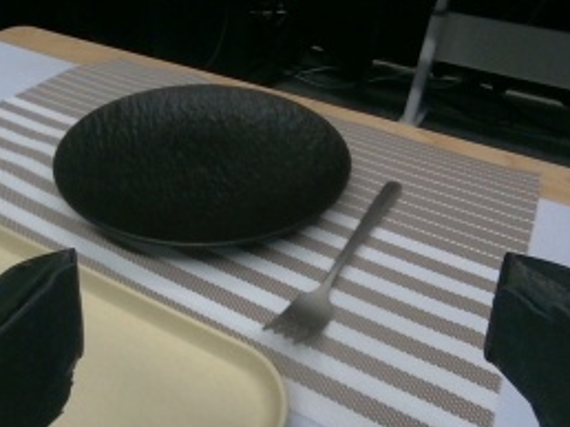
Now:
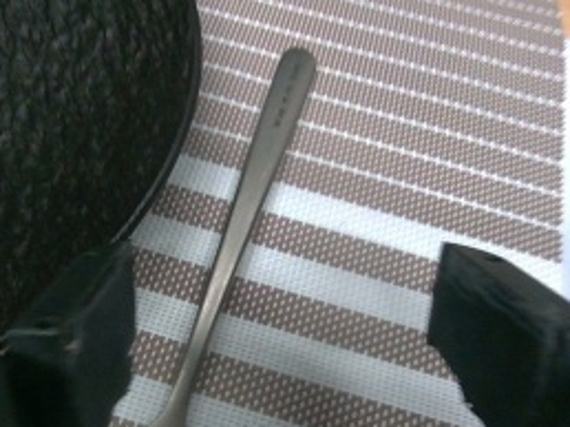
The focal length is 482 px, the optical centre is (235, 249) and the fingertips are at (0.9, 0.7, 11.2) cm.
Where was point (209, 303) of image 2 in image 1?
[342, 260]
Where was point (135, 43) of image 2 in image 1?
[321, 165]
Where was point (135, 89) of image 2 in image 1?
[319, 179]
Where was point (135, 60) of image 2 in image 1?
[321, 171]
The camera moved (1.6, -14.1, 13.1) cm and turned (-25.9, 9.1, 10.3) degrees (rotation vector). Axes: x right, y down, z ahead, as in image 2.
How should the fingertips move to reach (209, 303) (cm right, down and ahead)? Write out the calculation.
In image 1: (342, 260)
Lens distortion: small
With the camera's turn undone = (342, 260) rotated by (25.9, -9.1, -10.3) degrees = (249, 17)
Parallax in y = 17 - 303 = -286 px
Pixels from centre = 17 - 249 = -232 px
Depth = (focal length * move down - pixels from centre * move ahead) / parallax = (482 * (-14.1) - (-232) * 13.1) / (-286) = (-6796.2 - (-3039.2)) / (-286) = -3757 / (-286) = 13.1 cm
Right of the camera = (x - centre x) * depth / focal length = (209 - 235) * 13.1 / 482 = -0.7 cm
Down from the camera = (y - centre y) * depth / focal length = (303 - 249) * 13.1 / 482 = 1.5 cm
From the fingertips = (right, down, depth) - fingertips = (-0.7, 1.5, 13.1) - (0.9, 0.7, 11.2) = (-1.6, 0.8, 1.9) cm
Between the fingers? no
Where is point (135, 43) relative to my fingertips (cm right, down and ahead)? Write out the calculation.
In image 1: (321, 165)
Lens distortion: small
With the camera's turn undone = (321, 165) rotated by (25.9, -9.1, -10.3) degrees = (210, -105)
Parallax in y = -105 - 43 = -148 px
Pixels from centre = -105 - 249 = -354 px
Depth = (focal length * move down - pixels from centre * move ahead) / parallax = (482 * (-14.1) - (-354) * 13.1) / (-148) = (-6796.2 - (-4637.4)) / (-148) = -2158.8 / (-148) = 14.6 cm
Right of the camera = (x - centre x) * depth / focal length = (135 - 235) * 14.6 / 482 = -3.0 cm
Down from the camera = (y - centre y) * depth / focal length = (43 - 249) * 14.6 / 482 = -6.2 cm
From the fingertips = (right, down, depth) - fingertips = (-3.0, -6.2, 14.6) - (0.9, 0.7, 11.2) = (-3.9, -6.9, 3.4) cm
Between the fingers? no
